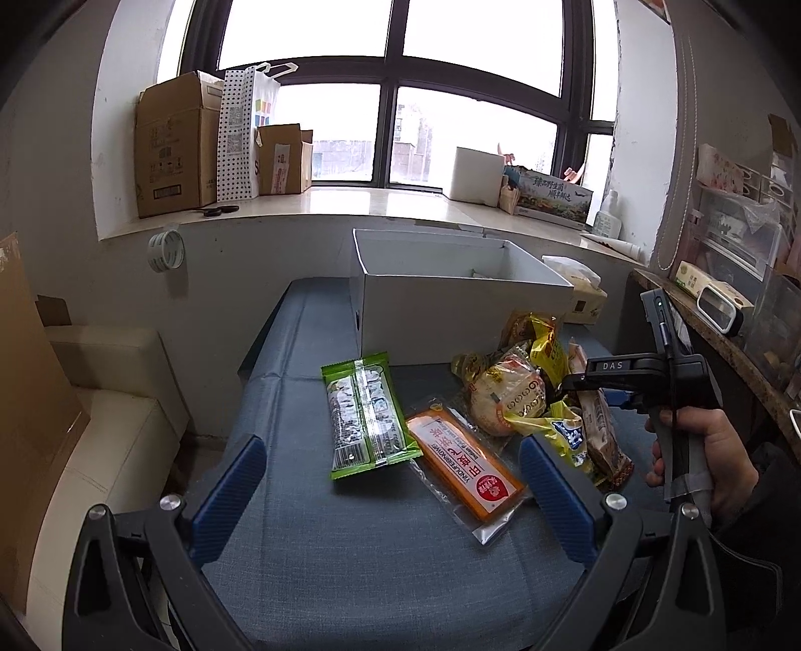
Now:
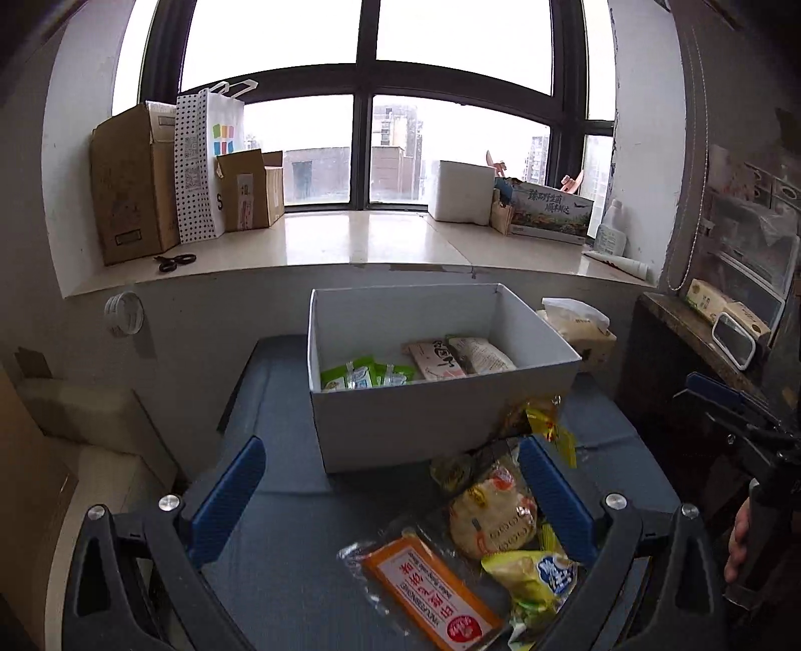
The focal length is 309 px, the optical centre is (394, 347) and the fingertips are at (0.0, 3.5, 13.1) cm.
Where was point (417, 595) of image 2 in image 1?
[447, 454]
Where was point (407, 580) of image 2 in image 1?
[437, 441]
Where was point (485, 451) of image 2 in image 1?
[497, 354]
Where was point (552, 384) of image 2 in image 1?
[551, 304]
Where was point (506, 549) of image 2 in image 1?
[522, 415]
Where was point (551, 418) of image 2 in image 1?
[550, 326]
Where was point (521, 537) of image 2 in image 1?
[534, 407]
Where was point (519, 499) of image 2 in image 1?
[530, 375]
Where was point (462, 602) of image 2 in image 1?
[487, 463]
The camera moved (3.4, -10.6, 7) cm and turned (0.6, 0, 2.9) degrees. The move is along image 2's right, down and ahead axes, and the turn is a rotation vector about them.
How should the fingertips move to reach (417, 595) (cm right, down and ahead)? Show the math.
Same point in image 1: (447, 454)
Lens distortion: too large to triangulate
Estimated depth ≈ 19.1 cm
Right of the camera ≈ 1.9 cm
Down from the camera ≈ 20.2 cm
From the fingertips = (right, down, depth) − fingertips = (1.9, 20.2, 19.1) − (0.0, 3.5, 13.1) = (1.9, 16.7, 6.0) cm
If I closed now, would that point be between the fingertips? no
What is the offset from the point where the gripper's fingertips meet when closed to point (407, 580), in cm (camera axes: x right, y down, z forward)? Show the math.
Same point in image 1: (437, 441)
Lens distortion: too large to triangulate
Estimated depth ≈ 20.3 cm
Right of the camera ≈ 1.1 cm
Down from the camera ≈ 19.4 cm
From the fingertips = (right, down, depth) − fingertips = (1.1, 19.4, 20.3) − (0.0, 3.5, 13.1) = (1.1, 15.9, 7.2) cm
If I closed now, would that point be between the fingertips? no
